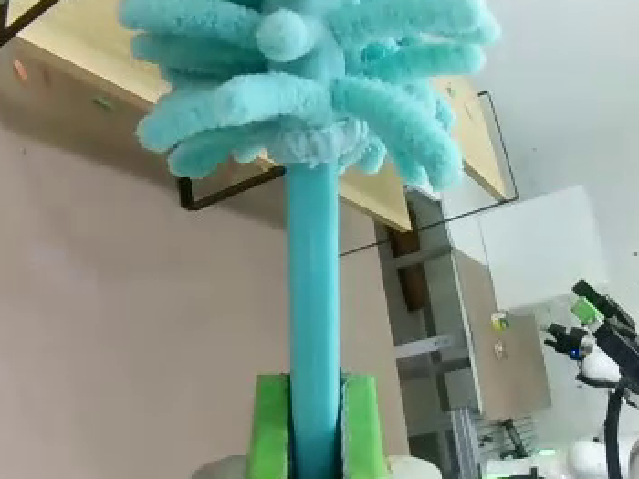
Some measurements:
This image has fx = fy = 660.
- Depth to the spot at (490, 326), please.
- 2.35 m
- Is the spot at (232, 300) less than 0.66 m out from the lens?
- No
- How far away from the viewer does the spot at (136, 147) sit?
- 0.83 m
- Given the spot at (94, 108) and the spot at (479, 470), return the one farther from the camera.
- The spot at (479, 470)
